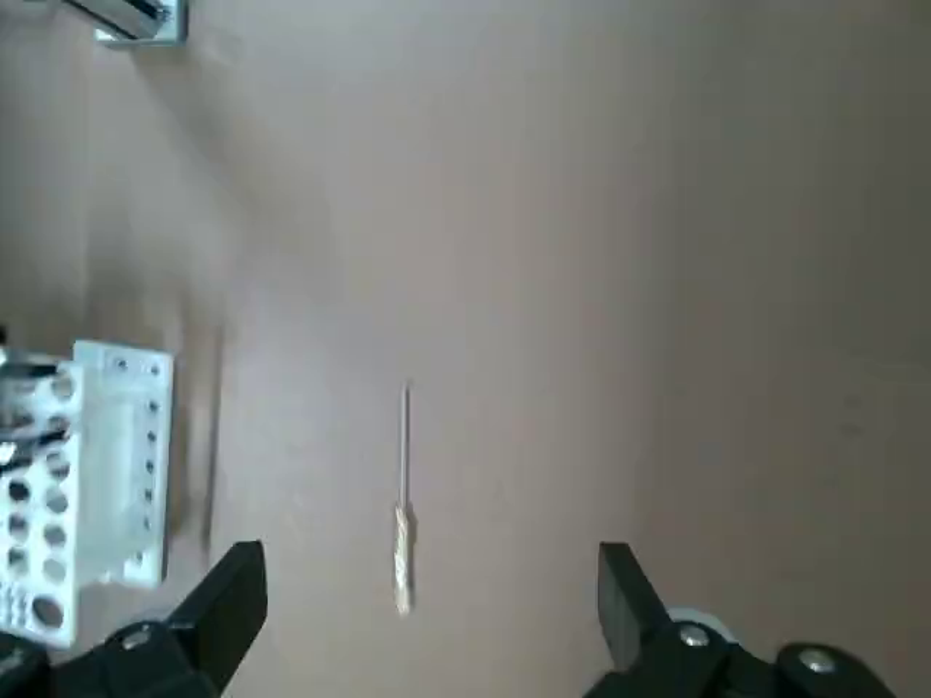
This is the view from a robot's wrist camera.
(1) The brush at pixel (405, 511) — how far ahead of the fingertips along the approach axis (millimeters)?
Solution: 302 millimeters from the fingertips.
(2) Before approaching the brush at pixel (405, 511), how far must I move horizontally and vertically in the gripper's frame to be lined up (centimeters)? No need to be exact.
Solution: Shift 4 centimeters to the left and 11 centimeters down.
